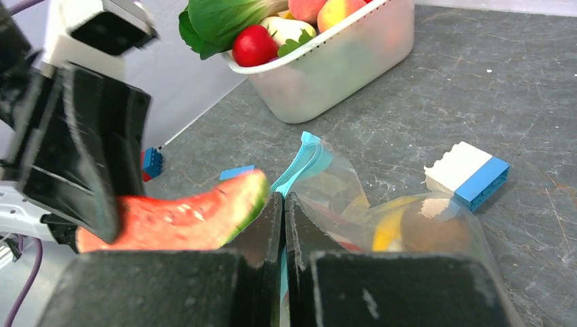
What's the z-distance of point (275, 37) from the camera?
~0.493 m
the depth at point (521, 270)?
~0.283 m
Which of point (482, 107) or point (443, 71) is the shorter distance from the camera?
point (482, 107)
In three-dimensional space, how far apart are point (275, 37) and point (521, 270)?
~0.453 m
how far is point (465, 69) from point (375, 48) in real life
~0.147 m
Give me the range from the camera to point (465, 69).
~0.467 m
